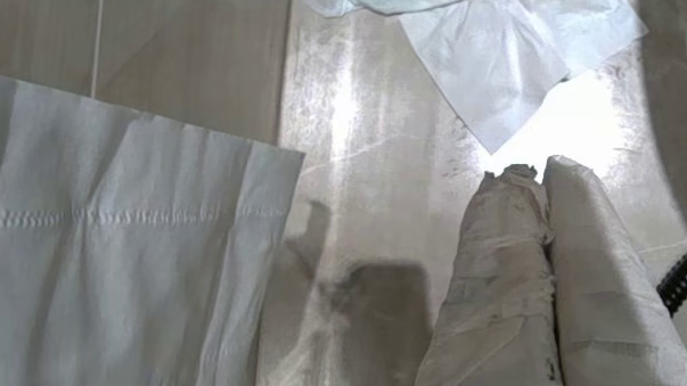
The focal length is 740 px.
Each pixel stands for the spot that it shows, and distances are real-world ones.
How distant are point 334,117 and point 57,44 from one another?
302 mm

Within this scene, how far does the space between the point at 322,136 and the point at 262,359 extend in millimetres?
182

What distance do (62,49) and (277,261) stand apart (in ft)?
0.999

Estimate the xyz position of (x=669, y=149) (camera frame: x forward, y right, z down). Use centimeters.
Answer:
(55.0, 25.7, -3.5)

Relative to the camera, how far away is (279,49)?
1.940 feet

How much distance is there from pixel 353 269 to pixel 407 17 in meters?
0.204

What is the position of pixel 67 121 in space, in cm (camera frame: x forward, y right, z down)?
(15.2, -5.2, -1.3)

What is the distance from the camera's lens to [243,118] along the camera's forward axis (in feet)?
1.715

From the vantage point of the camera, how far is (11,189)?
0.140 meters

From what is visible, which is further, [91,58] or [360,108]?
[360,108]

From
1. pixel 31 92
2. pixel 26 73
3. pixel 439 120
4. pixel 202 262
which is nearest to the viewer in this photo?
pixel 31 92

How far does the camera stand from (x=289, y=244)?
59.3cm

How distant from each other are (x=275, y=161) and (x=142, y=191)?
0.090 metres

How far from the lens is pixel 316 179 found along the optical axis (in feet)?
1.953

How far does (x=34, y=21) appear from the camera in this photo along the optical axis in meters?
0.299

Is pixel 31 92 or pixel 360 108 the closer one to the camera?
pixel 31 92

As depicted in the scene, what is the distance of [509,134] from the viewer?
57.0 cm

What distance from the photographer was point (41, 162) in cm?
14.6

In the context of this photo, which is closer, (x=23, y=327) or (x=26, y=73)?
(x=23, y=327)

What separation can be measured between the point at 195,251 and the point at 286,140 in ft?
1.268

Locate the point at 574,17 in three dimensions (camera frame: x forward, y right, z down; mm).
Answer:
(563, 182, -138)

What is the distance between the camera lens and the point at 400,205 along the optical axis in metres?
0.584

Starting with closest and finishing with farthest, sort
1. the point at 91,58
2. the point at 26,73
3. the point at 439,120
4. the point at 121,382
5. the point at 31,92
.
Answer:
the point at 31,92 < the point at 121,382 < the point at 26,73 < the point at 91,58 < the point at 439,120
